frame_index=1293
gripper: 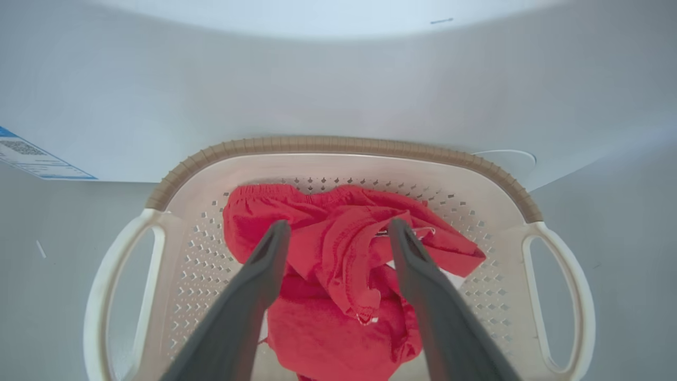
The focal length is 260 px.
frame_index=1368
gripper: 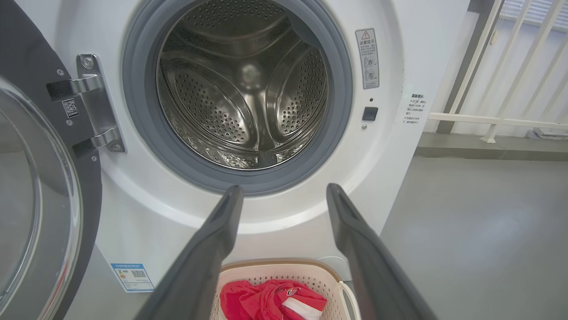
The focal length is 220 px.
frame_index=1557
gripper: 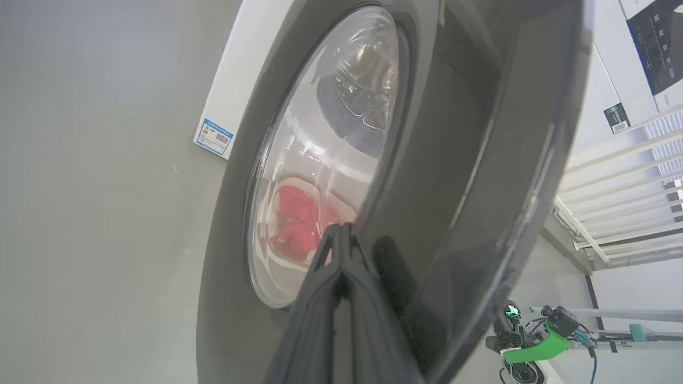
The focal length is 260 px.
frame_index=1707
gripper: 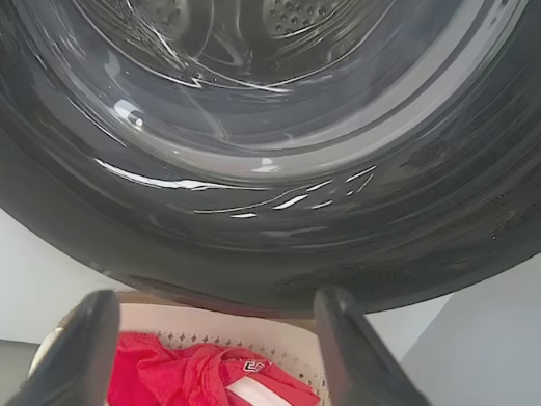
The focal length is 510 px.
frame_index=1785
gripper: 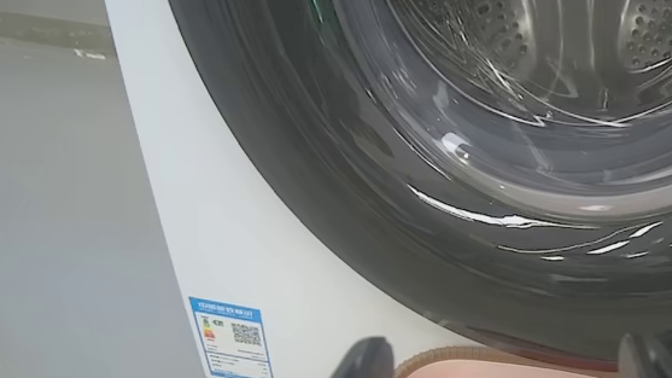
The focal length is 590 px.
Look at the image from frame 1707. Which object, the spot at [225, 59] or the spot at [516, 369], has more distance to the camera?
the spot at [516, 369]
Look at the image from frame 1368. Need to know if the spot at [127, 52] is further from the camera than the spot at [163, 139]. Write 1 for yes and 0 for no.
0
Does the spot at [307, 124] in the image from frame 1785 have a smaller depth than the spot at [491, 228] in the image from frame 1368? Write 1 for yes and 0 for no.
1
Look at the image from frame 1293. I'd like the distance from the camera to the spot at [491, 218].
about 202 mm
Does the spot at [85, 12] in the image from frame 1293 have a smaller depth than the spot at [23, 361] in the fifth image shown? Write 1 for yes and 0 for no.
1
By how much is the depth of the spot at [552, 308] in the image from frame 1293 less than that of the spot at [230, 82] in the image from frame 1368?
294 mm
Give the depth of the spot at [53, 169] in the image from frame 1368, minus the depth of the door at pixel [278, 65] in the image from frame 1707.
-231 mm
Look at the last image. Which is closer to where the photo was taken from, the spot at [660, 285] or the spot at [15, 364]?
the spot at [660, 285]
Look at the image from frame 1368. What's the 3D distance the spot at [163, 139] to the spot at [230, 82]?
about 377 mm
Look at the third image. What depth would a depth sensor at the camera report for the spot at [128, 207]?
about 581 mm
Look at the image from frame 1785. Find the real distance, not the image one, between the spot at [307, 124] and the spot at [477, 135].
about 122 mm
